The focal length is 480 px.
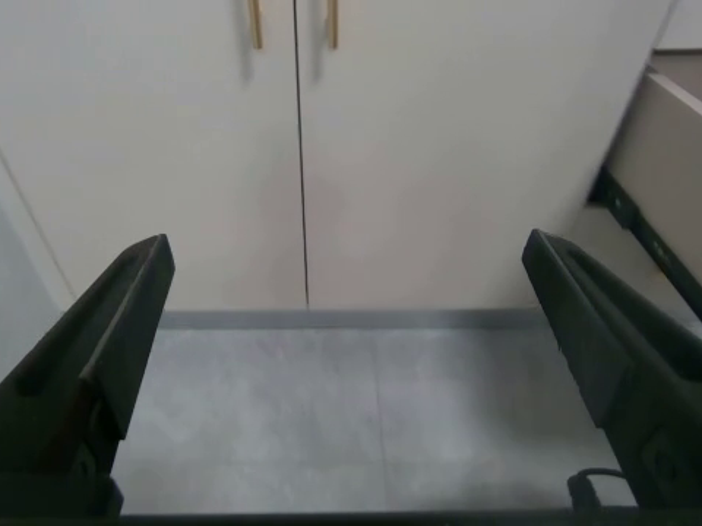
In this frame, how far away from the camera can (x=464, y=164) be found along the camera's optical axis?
665 mm

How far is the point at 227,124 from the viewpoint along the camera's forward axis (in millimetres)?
604

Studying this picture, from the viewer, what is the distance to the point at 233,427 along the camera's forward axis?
82.5cm

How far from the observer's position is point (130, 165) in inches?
25.16

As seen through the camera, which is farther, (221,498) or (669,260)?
(221,498)

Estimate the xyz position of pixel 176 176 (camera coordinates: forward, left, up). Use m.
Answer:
(0.654, 0.248, 0.123)

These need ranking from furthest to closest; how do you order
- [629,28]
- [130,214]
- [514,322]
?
[514,322] → [130,214] → [629,28]

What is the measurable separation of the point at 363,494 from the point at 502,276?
16.74 inches

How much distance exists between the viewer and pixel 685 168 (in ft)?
1.80

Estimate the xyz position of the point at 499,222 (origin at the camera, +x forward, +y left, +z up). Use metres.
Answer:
(0.743, -0.225, 0.061)

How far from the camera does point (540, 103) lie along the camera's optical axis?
0.61 metres

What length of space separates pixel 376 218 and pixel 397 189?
59mm

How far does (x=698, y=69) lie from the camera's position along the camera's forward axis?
594 millimetres

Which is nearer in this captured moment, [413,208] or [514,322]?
[413,208]

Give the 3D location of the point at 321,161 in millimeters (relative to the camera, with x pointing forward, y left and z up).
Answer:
(649, 43, 139)

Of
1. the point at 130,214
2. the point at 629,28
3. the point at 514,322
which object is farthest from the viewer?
the point at 514,322

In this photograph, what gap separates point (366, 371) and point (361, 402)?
0.228 feet

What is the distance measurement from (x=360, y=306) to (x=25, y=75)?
2.003 feet

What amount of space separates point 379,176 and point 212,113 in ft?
0.78

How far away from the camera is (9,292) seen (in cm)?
69.7

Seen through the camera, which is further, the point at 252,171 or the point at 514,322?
the point at 514,322

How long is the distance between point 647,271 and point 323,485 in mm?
647

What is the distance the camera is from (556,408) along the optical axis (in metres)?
0.86
